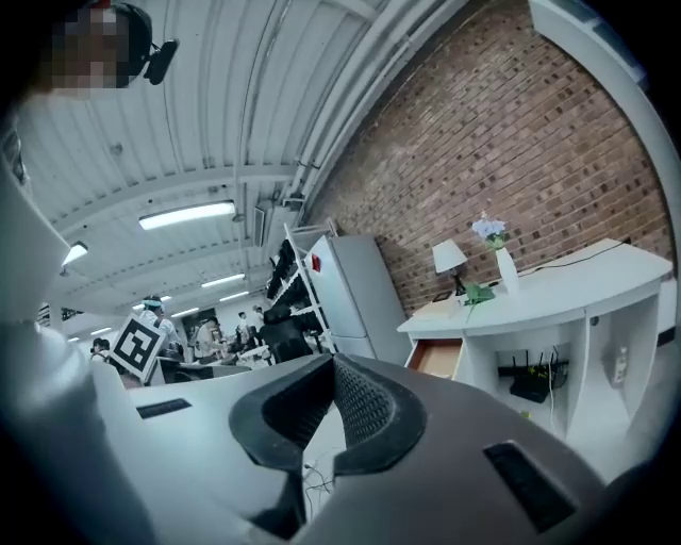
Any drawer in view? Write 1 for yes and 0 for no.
1
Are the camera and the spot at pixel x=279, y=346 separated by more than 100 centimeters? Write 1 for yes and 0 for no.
1
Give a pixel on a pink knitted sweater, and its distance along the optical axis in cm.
The camera can't see the pink knitted sweater from here.
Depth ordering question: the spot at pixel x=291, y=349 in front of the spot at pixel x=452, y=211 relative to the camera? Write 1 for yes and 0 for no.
0
